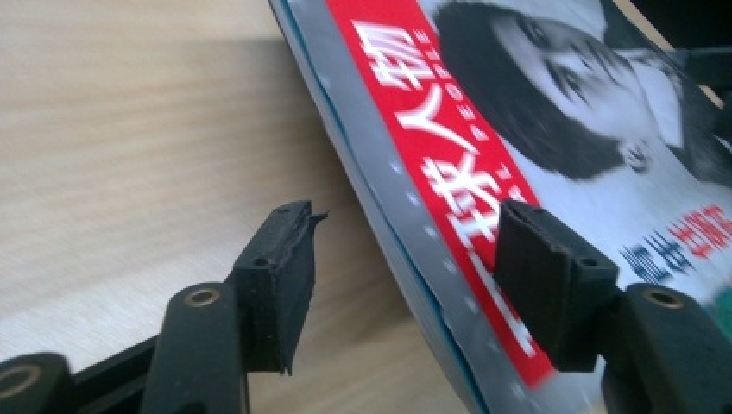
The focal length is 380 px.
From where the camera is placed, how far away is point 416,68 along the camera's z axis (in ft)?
0.48

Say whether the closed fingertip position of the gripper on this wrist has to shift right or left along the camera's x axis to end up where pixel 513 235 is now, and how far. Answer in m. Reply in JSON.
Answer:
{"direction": "right", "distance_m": 0.025}

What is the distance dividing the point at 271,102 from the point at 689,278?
19.8 cm

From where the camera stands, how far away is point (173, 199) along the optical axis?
0.15 m

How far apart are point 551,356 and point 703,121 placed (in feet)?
0.75

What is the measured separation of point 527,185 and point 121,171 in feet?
0.50

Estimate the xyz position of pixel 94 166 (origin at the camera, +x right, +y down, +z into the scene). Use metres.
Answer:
(-0.103, -0.015, 0.140)

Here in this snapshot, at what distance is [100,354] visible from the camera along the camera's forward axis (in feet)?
0.38

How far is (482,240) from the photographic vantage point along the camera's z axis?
0.10 meters

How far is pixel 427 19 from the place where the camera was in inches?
6.68

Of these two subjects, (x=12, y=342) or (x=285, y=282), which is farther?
(x=12, y=342)

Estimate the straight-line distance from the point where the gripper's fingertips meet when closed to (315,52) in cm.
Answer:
6.4

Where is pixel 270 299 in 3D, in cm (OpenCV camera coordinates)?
(-1.8, 1.7, 6.9)

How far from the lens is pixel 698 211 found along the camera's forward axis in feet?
0.58

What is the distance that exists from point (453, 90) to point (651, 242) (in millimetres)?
104

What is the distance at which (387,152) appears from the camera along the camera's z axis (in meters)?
0.11

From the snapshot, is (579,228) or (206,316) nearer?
(206,316)

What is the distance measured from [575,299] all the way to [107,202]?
0.15 m

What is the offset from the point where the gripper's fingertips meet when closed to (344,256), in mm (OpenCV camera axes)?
(-19, 14, 50)

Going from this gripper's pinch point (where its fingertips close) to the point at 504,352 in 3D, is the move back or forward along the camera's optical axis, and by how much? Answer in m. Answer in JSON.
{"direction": "back", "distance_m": 0.025}

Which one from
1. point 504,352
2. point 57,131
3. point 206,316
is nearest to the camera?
point 206,316

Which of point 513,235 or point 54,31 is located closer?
point 513,235

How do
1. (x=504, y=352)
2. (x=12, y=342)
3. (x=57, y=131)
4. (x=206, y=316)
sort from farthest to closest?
1. (x=57, y=131)
2. (x=12, y=342)
3. (x=504, y=352)
4. (x=206, y=316)

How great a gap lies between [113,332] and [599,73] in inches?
9.93

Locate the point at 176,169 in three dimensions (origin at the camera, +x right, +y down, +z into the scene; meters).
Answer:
(-0.077, -0.015, 0.152)

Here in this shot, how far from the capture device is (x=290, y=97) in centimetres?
19.1

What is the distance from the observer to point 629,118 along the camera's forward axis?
0.635 ft
